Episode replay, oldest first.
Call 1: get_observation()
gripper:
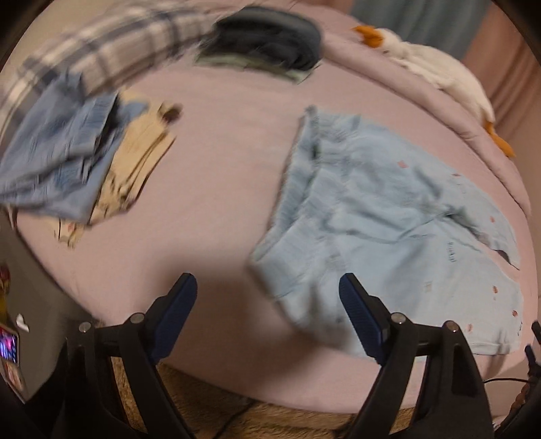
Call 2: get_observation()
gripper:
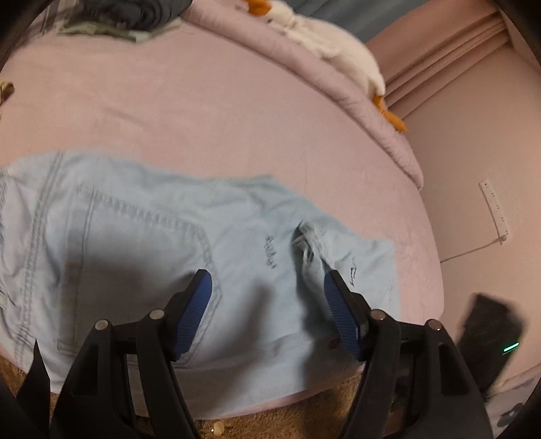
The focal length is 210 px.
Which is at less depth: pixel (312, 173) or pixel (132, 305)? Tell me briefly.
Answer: Pixel (132, 305) sits closer.
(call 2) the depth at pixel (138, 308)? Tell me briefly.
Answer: It's roughly 0.104 meters from the lens.
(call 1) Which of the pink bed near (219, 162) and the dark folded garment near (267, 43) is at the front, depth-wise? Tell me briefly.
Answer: I'd say the pink bed.
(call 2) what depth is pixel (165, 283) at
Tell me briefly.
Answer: Somewhere near 0.123 meters.
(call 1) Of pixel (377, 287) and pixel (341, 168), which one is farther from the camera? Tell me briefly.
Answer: Pixel (341, 168) is the farther one.
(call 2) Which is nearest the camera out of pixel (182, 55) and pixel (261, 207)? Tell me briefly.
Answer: Pixel (261, 207).
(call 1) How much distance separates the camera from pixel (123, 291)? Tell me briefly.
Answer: Maybe 0.135 meters.
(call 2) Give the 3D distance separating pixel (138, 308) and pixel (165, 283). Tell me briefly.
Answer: About 0.026 meters, straight-line.
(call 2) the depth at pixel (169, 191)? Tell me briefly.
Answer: It's about 0.151 meters away.
